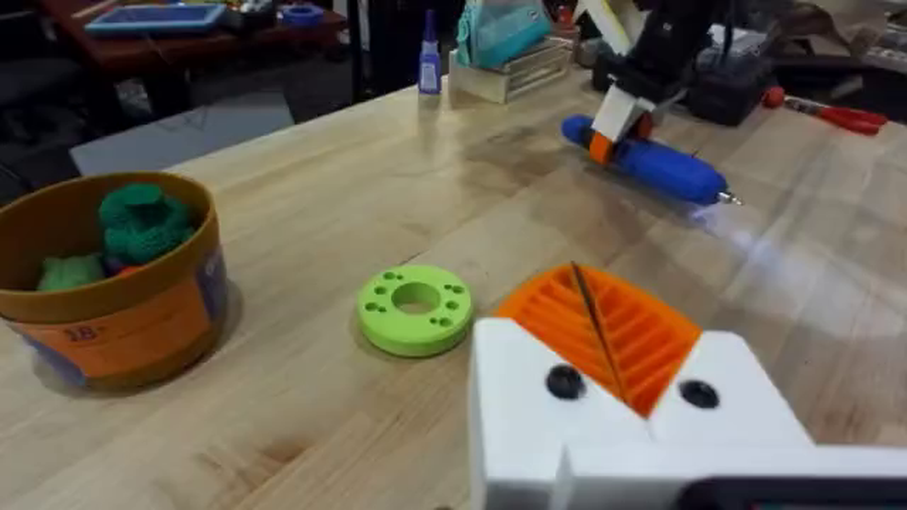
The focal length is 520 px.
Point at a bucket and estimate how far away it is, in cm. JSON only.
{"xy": [121, 330], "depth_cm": 30.6}
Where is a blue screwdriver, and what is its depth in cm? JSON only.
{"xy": [666, 169], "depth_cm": 53.7}
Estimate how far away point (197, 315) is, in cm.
34.3
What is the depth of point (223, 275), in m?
0.370
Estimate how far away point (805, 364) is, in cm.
38.8
